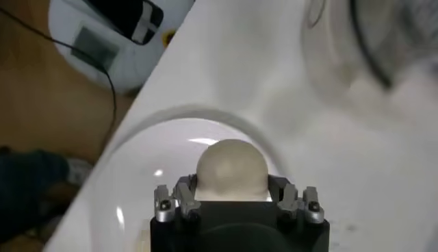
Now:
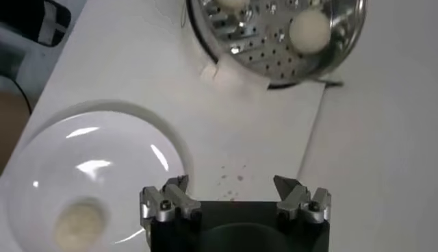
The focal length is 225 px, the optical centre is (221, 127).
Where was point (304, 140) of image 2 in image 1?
out of view
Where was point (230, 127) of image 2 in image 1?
[347, 159]
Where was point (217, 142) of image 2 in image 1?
[327, 176]
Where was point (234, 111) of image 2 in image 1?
[354, 140]
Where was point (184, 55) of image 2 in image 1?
[301, 63]
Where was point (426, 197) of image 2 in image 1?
out of view
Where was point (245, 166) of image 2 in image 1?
[359, 214]
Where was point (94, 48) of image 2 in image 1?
[202, 46]
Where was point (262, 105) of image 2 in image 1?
[393, 137]
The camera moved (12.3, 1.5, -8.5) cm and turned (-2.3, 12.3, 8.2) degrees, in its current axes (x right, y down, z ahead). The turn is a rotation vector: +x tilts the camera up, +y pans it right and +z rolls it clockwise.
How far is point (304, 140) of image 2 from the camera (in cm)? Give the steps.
Match in image 1: out of view, so can't triangulate
Estimated depth: about 59.1 cm
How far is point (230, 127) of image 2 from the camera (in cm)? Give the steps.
Match in image 1: (347, 159)
Lens distortion: small
With the camera's turn undone = (347, 159) rotated by (2.3, -12.3, -8.2) degrees = (292, 134)
Parallax in x = 292 - 230 = 62 px
Pixels from centre = 292 - 221 = 71 px
Depth = (focal length * move right - pixels from centre * move ahead) / parallax = (225 * 12.3 - 71 * (-8.5)) / 62 = (2767.5 - (-603.5)) / 62 = 3371 / 62 = 54.4 cm
